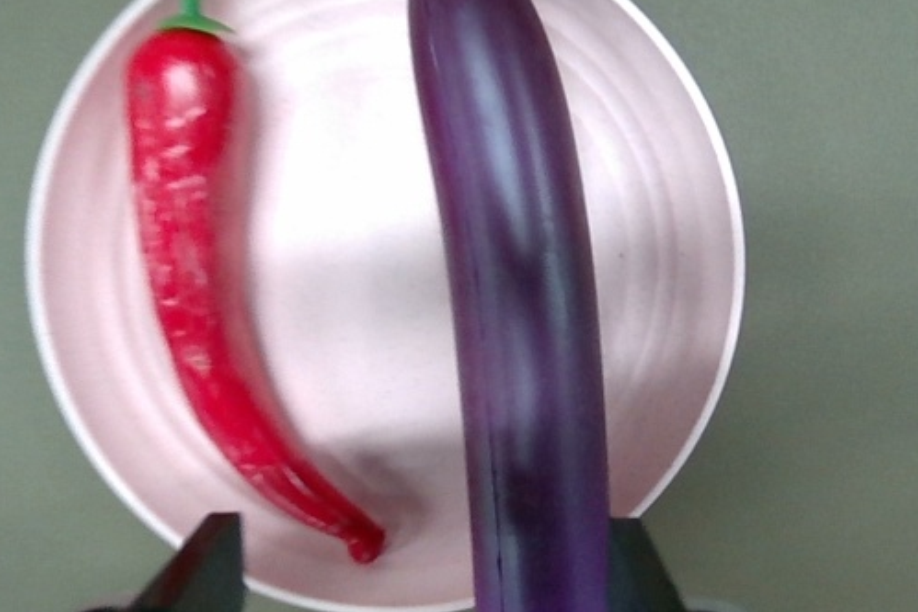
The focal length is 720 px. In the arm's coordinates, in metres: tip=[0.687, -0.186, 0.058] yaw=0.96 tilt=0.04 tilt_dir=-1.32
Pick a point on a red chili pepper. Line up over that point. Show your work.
Red chili pepper: at (184, 114)
Where the gripper would land: (442, 447)
Error right in the image: about -0.065 m
Error up in the image: about 0.101 m
Image right, in the arm's axes = (cos(yaw), sin(yaw)) = (cos(0.96), sin(0.96)) = (0.574, 0.819)
Image up, in the arm's axes = (-sin(yaw), cos(yaw)) = (-0.819, 0.574)
Move = error right * image right + error up * image up = -0.065 * (0.574, 0.819) + 0.101 * (-0.819, 0.574) = (-0.120, 0.005) m
New position = tip + move = (0.687, -0.186) + (-0.120, 0.005) = (0.567, -0.181) m
Distance to move = sqrt((-0.120)^2 + 0.005^2) = 0.120 m
Lined up before moving (within 0.02 m)? 0.120 >= 0.02, so no
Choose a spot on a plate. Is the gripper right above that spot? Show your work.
Plate: at (348, 283)
Where the gripper would land: (442, 447)
Error right in the image: about -0.028 m
Error up in the image: about 0.052 m
Image right, in the arm's axes = (cos(yaw), sin(yaw)) = (cos(0.96), sin(0.96)) = (0.574, 0.819)
Image up, in the arm's axes = (-sin(yaw), cos(yaw)) = (-0.819, 0.574)
Move = error right * image right + error up * image up = -0.028 * (0.574, 0.819) + 0.052 * (-0.819, 0.574) = (-0.059, 0.007) m
New position = tip + move = (0.687, -0.186) + (-0.059, 0.007) = (0.628, -0.179) m
Distance to move = sqrt((-0.059)^2 + 0.007^2) = 0.059 m
Lined up (within 0.02 m)? 0.059 >= 0.02, so no
